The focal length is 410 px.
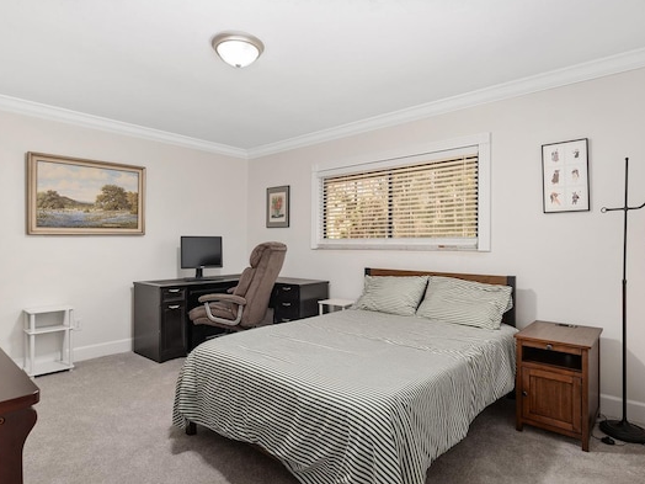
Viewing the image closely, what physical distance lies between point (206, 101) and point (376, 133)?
1779mm

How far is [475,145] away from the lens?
12.0 feet

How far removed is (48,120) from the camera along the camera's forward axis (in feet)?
13.2

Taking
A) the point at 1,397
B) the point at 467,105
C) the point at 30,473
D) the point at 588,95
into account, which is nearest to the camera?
the point at 1,397

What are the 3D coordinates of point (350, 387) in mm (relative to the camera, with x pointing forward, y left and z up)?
(1876, -128, -674)

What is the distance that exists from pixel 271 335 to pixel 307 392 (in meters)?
0.96

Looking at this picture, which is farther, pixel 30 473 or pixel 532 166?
pixel 532 166

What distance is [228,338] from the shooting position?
2.71 m

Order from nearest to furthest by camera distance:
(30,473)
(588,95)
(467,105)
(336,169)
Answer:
(30,473), (588,95), (467,105), (336,169)

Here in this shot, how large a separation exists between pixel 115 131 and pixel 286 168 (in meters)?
2.03

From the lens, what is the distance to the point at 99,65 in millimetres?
3036

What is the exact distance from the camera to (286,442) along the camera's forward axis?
1.91 m

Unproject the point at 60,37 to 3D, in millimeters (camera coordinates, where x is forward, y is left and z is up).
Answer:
(2622, 1695, 1323)

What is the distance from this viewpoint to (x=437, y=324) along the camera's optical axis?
3.17 metres

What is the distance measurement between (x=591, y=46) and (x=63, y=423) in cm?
445

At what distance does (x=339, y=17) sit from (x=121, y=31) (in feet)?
4.48

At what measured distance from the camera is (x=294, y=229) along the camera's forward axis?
206 inches

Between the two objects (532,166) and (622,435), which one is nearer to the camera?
(622,435)

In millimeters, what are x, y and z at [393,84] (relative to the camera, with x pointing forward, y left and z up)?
(3417, -593, 1320)

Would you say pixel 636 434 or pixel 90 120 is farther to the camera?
pixel 90 120

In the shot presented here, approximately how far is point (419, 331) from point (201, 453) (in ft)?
5.37

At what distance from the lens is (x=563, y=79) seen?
3148 millimetres

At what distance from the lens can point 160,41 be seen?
2.66 metres
